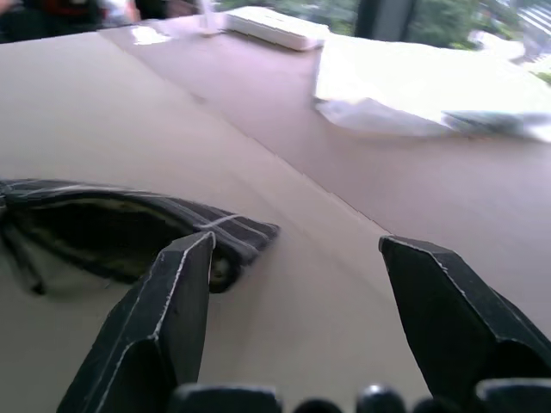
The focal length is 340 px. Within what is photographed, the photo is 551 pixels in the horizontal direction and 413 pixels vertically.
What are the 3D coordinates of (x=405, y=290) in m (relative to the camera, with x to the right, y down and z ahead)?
(0.034, 0.022, 0.087)

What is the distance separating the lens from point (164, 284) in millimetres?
67

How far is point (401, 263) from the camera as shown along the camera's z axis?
90 mm

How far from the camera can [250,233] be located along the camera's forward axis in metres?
0.219

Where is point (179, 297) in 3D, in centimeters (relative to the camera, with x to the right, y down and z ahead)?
(-1.8, 1.8, 6.8)

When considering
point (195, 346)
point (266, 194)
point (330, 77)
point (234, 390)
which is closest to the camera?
point (234, 390)

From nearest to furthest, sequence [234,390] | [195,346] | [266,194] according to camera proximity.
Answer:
[234,390], [195,346], [266,194]

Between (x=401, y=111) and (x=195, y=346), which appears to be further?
(x=401, y=111)

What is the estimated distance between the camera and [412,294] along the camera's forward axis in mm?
83

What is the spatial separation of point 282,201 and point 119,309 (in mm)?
241

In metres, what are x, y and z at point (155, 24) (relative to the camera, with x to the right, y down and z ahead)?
(-0.229, -0.358, 0.661)

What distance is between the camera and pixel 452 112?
382 millimetres

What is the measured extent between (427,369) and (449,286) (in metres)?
0.022

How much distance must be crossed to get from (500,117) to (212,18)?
1.674 ft

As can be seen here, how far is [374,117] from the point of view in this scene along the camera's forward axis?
38.4 cm

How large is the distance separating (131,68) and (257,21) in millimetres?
248

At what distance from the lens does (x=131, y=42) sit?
0.580 metres

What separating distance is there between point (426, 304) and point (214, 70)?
498 millimetres

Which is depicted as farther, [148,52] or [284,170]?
[148,52]

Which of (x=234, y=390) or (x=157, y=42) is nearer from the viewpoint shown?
(x=234, y=390)

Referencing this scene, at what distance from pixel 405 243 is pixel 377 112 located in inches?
12.93

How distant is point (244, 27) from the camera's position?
626mm

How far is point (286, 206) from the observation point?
295 millimetres
